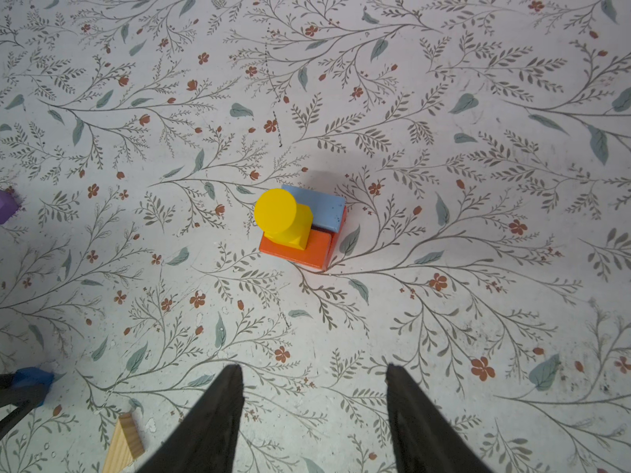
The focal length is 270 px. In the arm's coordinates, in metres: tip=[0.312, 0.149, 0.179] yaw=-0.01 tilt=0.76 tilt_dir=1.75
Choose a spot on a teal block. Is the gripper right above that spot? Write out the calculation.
Teal block: at (326, 205)
Where the gripper would land: (341, 335)
Gap right in the image ≈ -0.007 m
Gap up in the image ≈ 0.106 m
Image right, in the arm's axes = (cos(yaw), sin(yaw)) = (cos(-0.01), sin(-0.01)) = (1.000, -0.010)
Image up, in the arm's axes = (-sin(yaw), cos(yaw)) = (0.010, 1.000)
Move = gap right · image right + gap up · image up = -0.007 · (1.000, -0.010) + 0.106 · (0.010, 1.000) = (-0.006, 0.106) m
Target = tip + move = (0.312, 0.149) + (-0.006, 0.106) = (0.306, 0.255) m
Length of the move = √((-0.006)² + 0.106²) = 0.106 m
Lined up (within 0.02 m)? 0.106 ≥ 0.02, so no
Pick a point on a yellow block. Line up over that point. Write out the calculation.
Yellow block: at (126, 447)
Where the gripper would land: (341, 335)
Gap right in the image ≈ -0.200 m
Gap up in the image ≈ -0.092 m
Image right, in the arm's axes = (cos(yaw), sin(yaw)) = (cos(-0.01), sin(-0.01)) = (1.000, -0.010)
Image up, in the arm's axes = (-sin(yaw), cos(yaw)) = (0.010, 1.000)
Move = gap right · image right + gap up · image up = -0.200 · (1.000, -0.010) + (-0.092) · (0.010, 1.000) = (-0.201, -0.090) m
Target = tip + move = (0.312, 0.149) + (-0.201, -0.090) = (0.111, 0.059) m
Length of the move = √((-0.201)² + (-0.090)²) = 0.220 m
Lined up before moving (within 0.02 m)? 0.220 ≥ 0.02, so no
